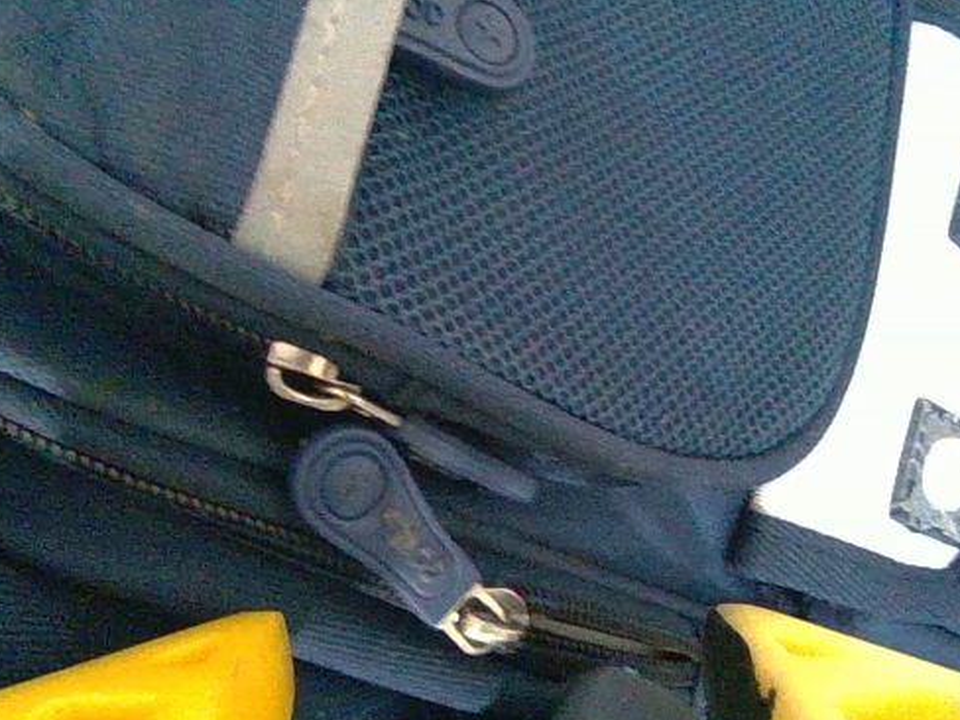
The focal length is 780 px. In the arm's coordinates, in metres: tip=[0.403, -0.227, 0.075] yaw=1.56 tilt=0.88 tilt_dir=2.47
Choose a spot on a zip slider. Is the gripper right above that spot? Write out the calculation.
Zip slider: pixel (327, 392)
Going straight down, the gripper lands at: (477, 644)
Offset right in the picture: about -0.023 m
Offset up in the picture: about 0.030 m
Picture right, in the arm's axes = (cos(yaw), sin(yaw)) = (cos(1.56), sin(1.56)) = (0.011, 1.000)
Picture up, in the arm's axes = (-sin(yaw), cos(yaw)) = (-1.000, 0.011)
Move = offset right * picture right + offset up * picture up = -0.023 * (0.011, 1.000) + 0.030 * (-1.000, 0.011) = (-0.030, -0.023) m
Goal = tip + move = (0.403, -0.227) + (-0.030, -0.023) = (0.373, -0.250) m
Length of the move = sqrt((-0.030)^2 + (-0.023)^2) = 0.038 m
Lined up (within 0.02 m)? 0.038 >= 0.02, so no
